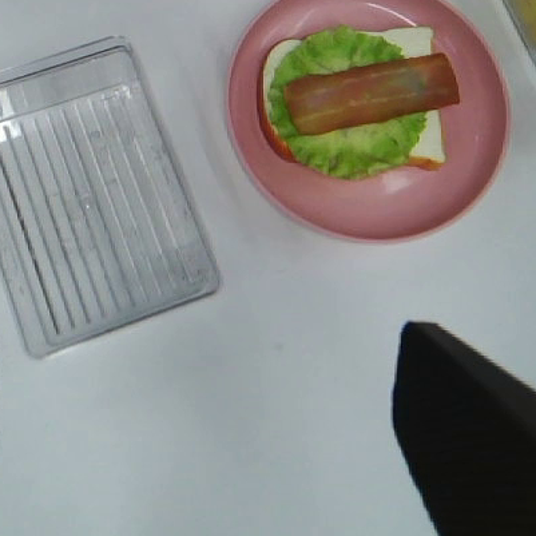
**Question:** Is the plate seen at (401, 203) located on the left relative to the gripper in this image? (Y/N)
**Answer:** N

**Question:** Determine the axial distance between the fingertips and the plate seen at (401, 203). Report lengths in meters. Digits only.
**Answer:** 0.351

